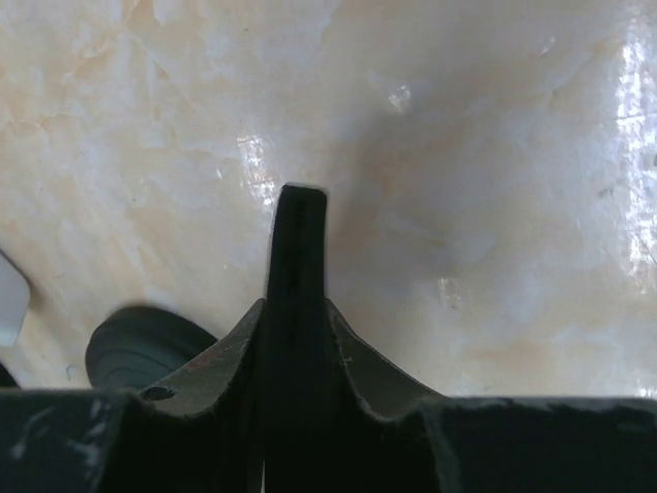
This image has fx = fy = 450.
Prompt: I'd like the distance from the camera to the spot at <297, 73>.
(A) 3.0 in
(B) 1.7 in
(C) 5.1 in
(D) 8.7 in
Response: C

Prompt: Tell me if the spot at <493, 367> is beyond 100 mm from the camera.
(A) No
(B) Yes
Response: B

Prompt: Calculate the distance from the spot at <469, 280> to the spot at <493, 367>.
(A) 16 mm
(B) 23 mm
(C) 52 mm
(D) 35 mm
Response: D

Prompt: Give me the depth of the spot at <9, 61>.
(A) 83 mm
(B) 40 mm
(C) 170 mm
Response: C

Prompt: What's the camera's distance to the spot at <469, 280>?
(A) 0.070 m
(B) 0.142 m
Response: B

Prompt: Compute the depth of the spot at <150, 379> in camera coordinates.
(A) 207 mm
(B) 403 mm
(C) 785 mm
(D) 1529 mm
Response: A

